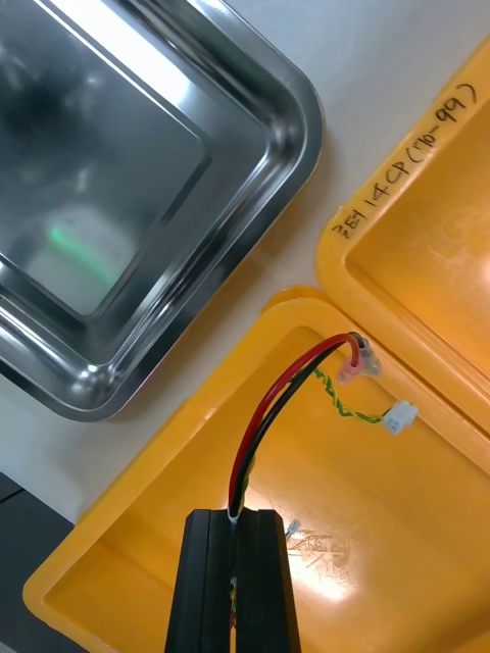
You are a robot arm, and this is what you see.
Seen from the camera, pixel 145,222 lies at a depth of 26.0 centimeters.
Seen from the camera, pixel 301,135 lies at a depth of 21.1 centimeters.
From where the picture was taken, pixel 224,273 is about 23.7 centimeters away.
Comparing pixel 411,523 with pixel 262,331, the object at greater depth is pixel 411,523.
Pixel 411,523 and pixel 305,134 sit about 28.6 centimeters from each other.
Pixel 374,548 sits 31.6 centimeters from the camera.
Along the camera's viewing axis, pixel 305,134 is 20.8 centimeters out.
